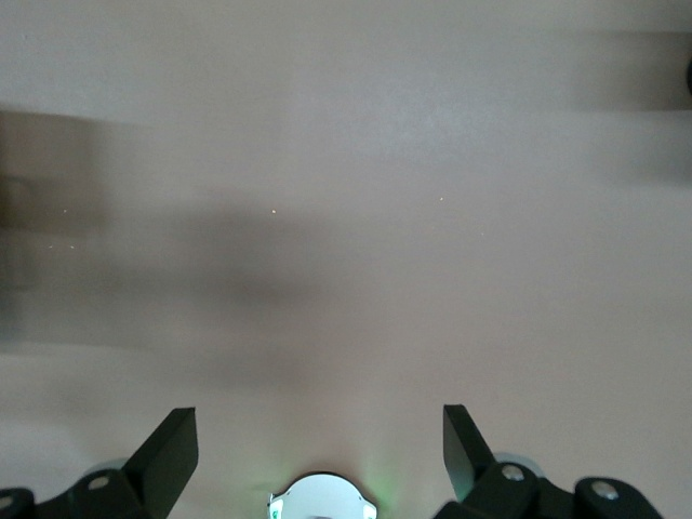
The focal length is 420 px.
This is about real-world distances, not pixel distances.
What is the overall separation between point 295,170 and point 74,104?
32.6 cm

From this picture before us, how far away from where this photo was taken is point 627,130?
23.32 inches

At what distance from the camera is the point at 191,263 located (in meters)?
0.64

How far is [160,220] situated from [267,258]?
6.69 inches

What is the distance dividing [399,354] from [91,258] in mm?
505

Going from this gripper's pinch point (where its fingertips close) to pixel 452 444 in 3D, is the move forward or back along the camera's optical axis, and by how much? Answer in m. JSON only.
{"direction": "back", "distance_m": 0.021}

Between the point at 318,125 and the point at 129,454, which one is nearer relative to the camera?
the point at 318,125

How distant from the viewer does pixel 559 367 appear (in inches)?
26.80

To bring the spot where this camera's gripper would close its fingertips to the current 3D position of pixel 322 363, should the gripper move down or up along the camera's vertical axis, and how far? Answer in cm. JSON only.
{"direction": "down", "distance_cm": 10.7}

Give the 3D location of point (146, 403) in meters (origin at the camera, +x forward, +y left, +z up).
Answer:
(0.701, 0.341, -0.241)

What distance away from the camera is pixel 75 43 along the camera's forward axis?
569 mm

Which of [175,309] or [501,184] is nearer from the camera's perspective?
[501,184]

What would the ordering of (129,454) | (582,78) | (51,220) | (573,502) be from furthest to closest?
(129,454), (51,220), (582,78), (573,502)

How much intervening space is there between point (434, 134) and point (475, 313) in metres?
0.28

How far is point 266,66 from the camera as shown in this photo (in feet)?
1.89

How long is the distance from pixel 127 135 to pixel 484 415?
71.2cm

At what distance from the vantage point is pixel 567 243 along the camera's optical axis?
0.63 metres

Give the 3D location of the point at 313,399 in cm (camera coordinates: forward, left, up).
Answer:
(69.7, 5.9, -23.1)

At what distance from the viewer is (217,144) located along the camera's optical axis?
0.60 m

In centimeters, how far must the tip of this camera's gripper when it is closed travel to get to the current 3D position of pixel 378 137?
49.7

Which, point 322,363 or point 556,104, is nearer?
point 556,104

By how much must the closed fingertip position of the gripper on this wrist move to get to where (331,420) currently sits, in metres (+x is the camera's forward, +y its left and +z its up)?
(0.542, 0.018, -0.209)

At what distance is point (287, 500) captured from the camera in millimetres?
713

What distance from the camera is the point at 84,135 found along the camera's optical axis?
59.8 centimetres

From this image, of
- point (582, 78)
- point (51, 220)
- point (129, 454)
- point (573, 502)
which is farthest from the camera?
point (129, 454)

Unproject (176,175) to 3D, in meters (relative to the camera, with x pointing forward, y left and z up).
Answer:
(0.611, 0.252, 0.125)

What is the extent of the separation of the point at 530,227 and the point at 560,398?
11.79 inches
